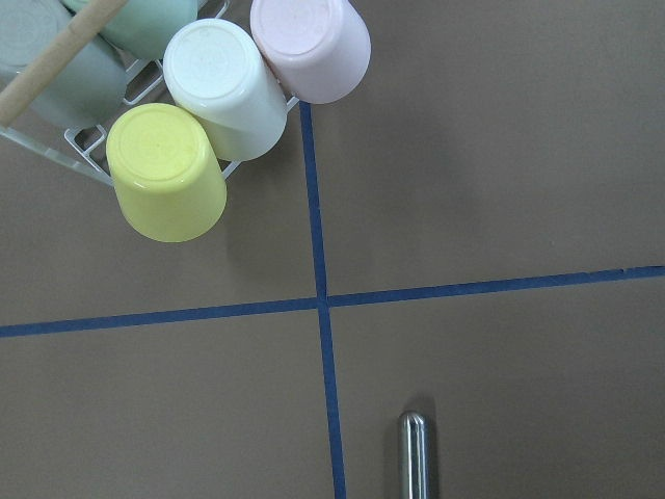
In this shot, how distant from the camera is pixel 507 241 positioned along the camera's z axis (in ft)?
1.394

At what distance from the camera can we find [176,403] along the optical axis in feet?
1.372

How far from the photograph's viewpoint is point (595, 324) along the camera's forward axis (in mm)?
418

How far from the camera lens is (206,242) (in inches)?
16.89

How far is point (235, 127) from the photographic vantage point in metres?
0.306

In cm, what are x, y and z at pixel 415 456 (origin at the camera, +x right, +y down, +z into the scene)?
(6.7, 16.8, 39.7)

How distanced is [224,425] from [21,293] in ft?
0.708

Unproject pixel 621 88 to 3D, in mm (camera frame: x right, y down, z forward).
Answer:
(261, -148, 434)

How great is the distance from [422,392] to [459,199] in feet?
0.564

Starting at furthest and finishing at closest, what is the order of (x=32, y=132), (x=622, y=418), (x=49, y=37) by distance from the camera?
(x=32, y=132)
(x=622, y=418)
(x=49, y=37)

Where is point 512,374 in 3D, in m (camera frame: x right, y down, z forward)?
(0.155, 0.105, 0.416)

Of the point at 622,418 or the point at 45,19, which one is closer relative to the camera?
the point at 45,19

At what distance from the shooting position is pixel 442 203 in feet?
1.406

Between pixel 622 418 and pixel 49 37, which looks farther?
pixel 622 418

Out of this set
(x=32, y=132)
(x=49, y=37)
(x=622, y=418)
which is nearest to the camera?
(x=49, y=37)

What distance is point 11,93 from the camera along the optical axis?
0.869 ft

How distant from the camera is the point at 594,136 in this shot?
0.431m

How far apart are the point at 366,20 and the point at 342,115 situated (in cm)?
9.2

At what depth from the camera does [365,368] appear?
418 mm

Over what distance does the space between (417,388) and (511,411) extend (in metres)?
0.083

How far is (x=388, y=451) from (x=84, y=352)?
277mm

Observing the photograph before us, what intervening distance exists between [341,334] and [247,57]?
23.8 centimetres

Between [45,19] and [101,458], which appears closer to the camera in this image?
[45,19]
